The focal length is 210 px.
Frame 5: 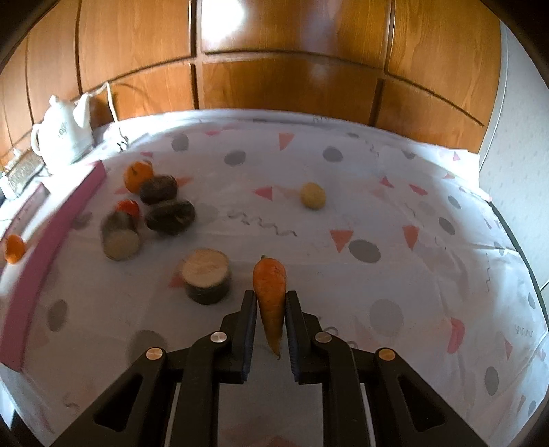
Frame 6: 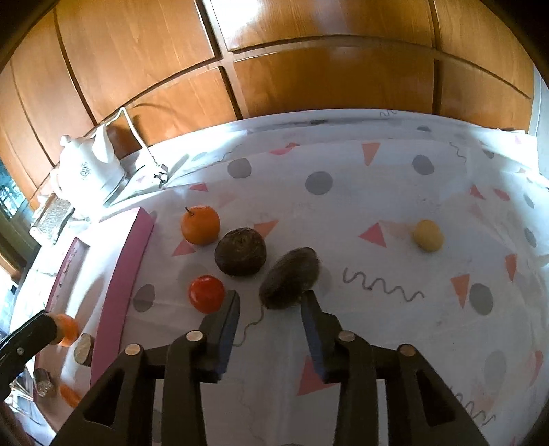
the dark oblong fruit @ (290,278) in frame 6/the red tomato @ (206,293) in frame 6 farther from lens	the red tomato
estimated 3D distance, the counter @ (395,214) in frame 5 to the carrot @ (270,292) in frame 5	19.1 cm
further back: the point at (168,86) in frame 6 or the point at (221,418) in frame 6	the point at (168,86) in frame 6
